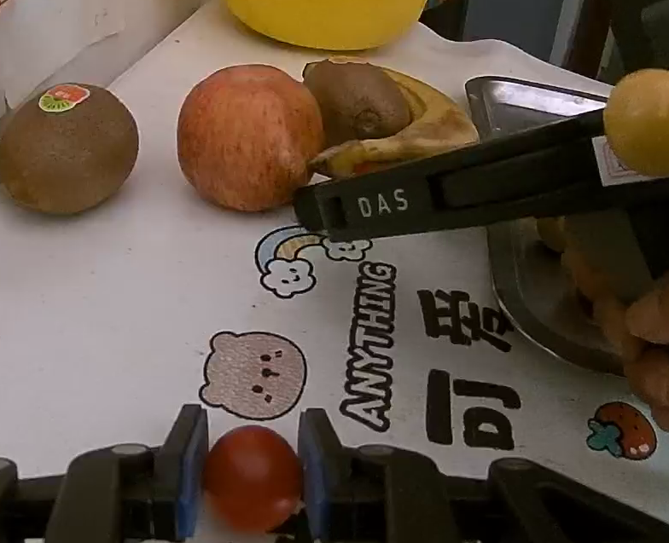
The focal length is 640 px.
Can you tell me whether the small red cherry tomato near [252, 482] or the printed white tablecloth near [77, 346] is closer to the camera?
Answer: the small red cherry tomato
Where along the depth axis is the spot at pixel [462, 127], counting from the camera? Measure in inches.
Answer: 12.2 inches
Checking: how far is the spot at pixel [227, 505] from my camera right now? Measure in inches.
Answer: 5.0 inches
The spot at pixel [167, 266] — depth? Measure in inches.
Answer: 9.0 inches
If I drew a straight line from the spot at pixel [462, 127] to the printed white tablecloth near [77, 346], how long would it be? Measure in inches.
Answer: 8.4 inches
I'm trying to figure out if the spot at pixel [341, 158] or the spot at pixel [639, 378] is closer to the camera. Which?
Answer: the spot at pixel [639, 378]
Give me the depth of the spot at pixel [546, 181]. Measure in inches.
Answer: 5.4 inches
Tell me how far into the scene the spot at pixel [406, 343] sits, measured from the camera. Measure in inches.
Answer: 8.5 inches
